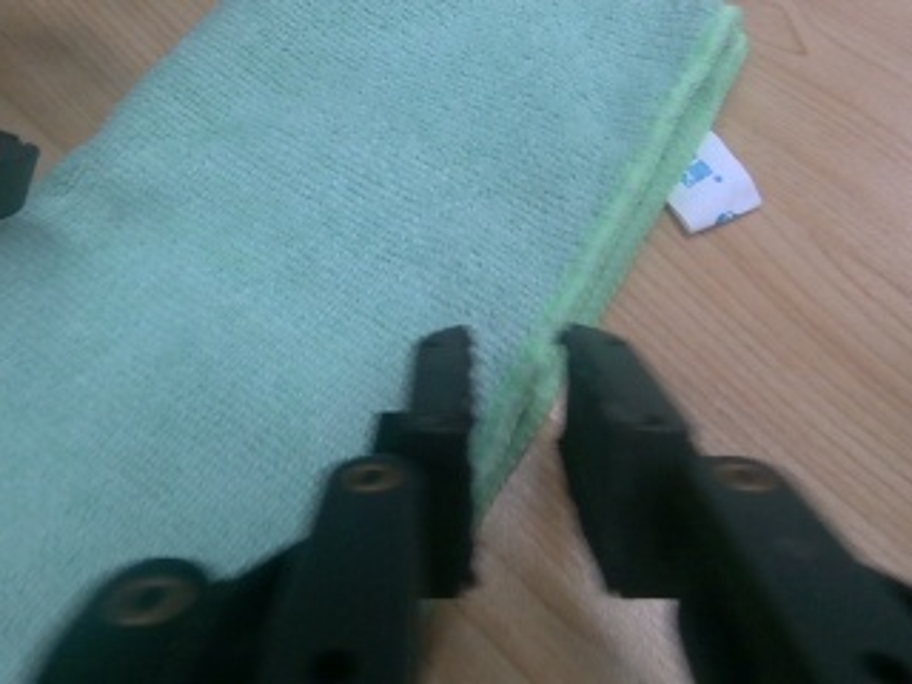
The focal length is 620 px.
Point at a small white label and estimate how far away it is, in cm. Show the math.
Pixel: (713, 180)
Opposite edges: (688, 165), (731, 218)
Apparent span = √((731 - 688)² + (218 - 165)²) = 68 px
True span ≈ 1.7 cm
Distance = focal length × true span / apparent span = 620 × 1.7 / 68 = 15.5 cm
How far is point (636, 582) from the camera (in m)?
0.077
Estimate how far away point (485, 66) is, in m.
0.143
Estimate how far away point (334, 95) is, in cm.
14.1
